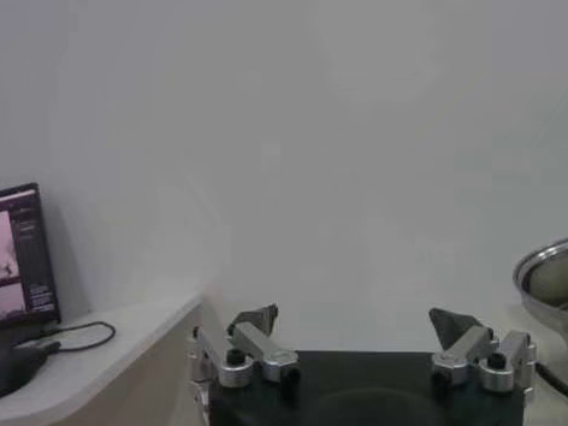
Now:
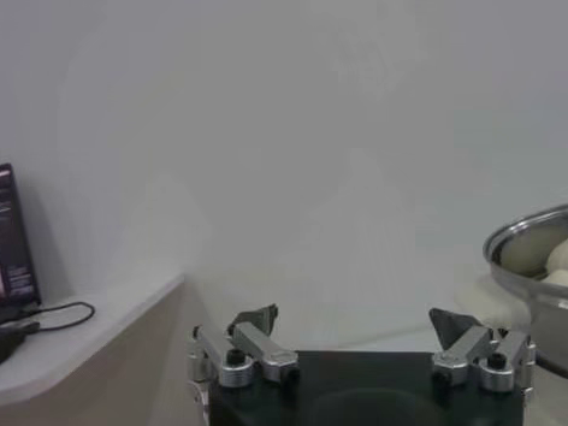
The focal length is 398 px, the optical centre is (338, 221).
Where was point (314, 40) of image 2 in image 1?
[336, 62]
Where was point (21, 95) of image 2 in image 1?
[49, 116]
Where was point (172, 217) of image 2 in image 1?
[192, 236]
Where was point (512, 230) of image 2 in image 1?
[541, 256]
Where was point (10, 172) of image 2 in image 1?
[35, 191]
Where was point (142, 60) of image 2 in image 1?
[166, 83]
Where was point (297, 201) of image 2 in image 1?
[317, 222]
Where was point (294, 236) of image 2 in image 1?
[313, 257]
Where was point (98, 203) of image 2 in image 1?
[119, 222]
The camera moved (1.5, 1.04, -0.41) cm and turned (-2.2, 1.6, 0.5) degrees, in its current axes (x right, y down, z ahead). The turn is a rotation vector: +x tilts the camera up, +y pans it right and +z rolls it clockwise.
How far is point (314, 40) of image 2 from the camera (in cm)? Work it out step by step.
Match in image 1: (336, 62)
Lens distortion: small
Without the rotation = (336, 62) rotated by (2.2, -1.6, -0.5) degrees = (323, 44)
Disparity in x = 323 - 314 = 9 px, too small to triangulate
Depth ≈ 65.1 cm
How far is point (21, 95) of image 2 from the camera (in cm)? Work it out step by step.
Match in image 1: (49, 116)
Lens distortion: small
Without the rotation = (49, 116) rotated by (2.2, -1.6, -0.5) degrees = (27, 100)
Disparity in x = 27 - 21 = 6 px, too small to triangulate
Depth ≈ 67.9 cm
